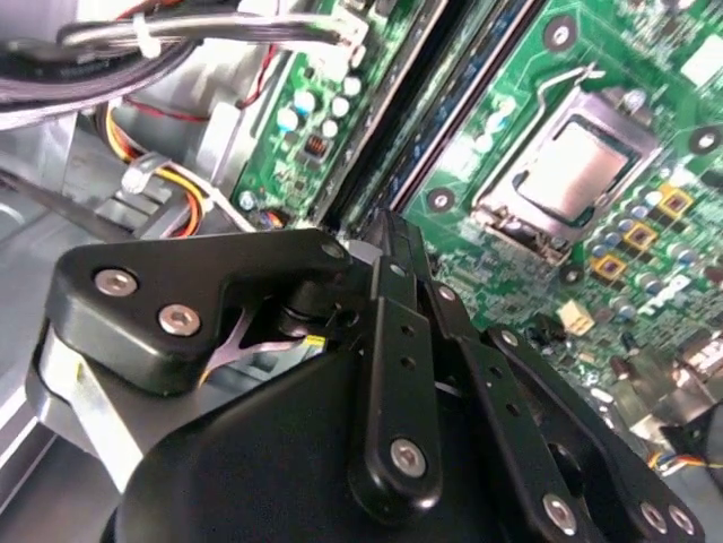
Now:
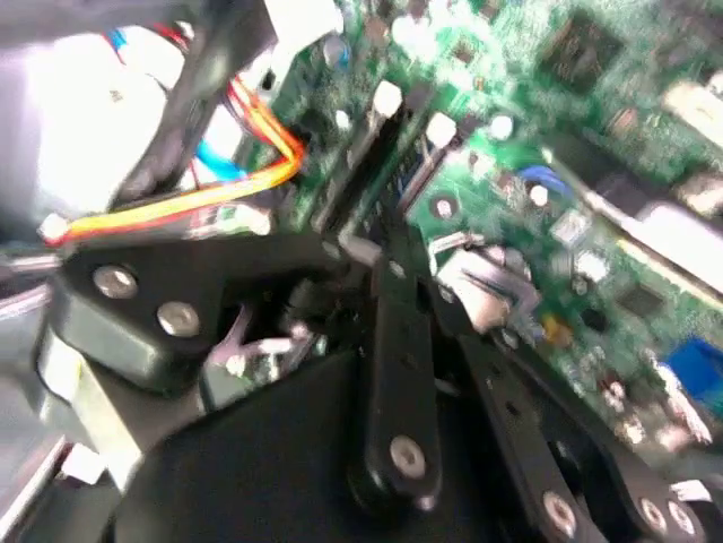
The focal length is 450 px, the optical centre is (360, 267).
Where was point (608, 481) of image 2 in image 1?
on the gripper
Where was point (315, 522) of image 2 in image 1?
on the gripper
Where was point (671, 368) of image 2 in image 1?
out of view
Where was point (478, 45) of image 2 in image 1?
out of view
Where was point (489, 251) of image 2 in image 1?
[608, 92]
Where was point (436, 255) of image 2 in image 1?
[546, 98]
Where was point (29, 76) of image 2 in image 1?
out of view
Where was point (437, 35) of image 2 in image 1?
out of view
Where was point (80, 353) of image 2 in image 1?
on the gripper
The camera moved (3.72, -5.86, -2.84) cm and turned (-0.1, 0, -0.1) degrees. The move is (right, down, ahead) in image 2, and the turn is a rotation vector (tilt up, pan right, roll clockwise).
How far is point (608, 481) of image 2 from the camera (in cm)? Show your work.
In image 1: it moves with the camera, so can't triangulate
Depth by eye ≈ 8.8 cm
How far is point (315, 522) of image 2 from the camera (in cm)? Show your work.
In image 1: it moves with the camera, so can't triangulate
Depth by eye ≈ 5.8 cm
